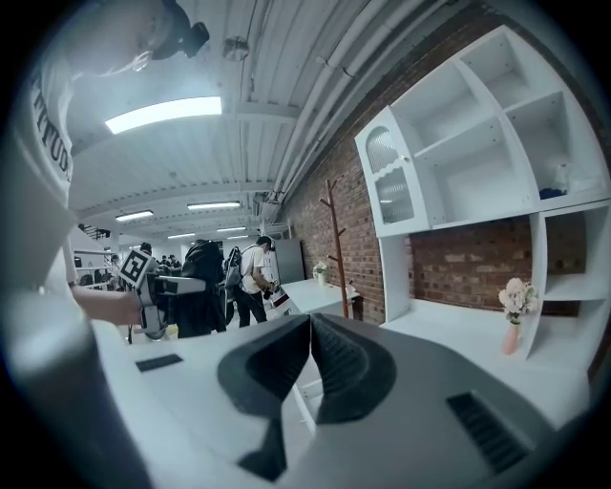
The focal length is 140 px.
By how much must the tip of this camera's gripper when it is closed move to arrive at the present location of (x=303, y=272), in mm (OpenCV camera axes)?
(-45, 588, 2690)

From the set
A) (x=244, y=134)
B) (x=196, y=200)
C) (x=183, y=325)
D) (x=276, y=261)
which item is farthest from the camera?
(x=196, y=200)

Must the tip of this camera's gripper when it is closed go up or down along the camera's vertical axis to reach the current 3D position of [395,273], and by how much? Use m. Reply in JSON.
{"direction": "down", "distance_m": 0.144}

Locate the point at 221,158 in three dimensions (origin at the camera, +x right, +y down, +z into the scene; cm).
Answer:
(-145.6, -141.1, 207.6)

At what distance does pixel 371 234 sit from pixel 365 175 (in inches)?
22.83

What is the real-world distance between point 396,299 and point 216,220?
4943 millimetres

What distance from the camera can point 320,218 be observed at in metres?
2.071

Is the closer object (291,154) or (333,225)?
(333,225)

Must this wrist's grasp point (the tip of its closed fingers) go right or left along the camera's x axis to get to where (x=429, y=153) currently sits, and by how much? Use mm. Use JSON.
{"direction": "right", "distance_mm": 530}

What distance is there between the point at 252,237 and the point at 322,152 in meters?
3.855

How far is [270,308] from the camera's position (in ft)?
10.457

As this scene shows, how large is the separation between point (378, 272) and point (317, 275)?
103.2 cm

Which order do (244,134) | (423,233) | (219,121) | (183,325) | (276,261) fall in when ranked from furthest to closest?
(276,261) > (244,134) > (219,121) > (423,233) > (183,325)

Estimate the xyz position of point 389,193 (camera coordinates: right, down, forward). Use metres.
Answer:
(0.416, -0.234, 0.645)

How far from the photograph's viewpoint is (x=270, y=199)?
3.408m

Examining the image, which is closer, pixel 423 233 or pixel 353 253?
pixel 423 233

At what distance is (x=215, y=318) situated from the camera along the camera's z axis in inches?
9.63

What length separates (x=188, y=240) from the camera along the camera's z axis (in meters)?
4.323

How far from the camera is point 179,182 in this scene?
240.7 cm

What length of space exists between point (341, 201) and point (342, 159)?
0.467 m

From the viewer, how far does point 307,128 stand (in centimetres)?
148.8

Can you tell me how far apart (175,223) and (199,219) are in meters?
0.868

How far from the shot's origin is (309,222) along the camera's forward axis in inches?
95.89

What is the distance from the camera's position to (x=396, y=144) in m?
0.542

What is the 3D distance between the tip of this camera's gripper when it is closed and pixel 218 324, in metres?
0.247

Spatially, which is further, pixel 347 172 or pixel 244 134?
pixel 244 134

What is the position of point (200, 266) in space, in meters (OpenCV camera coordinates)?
(-0.209, 0.053, 0.246)
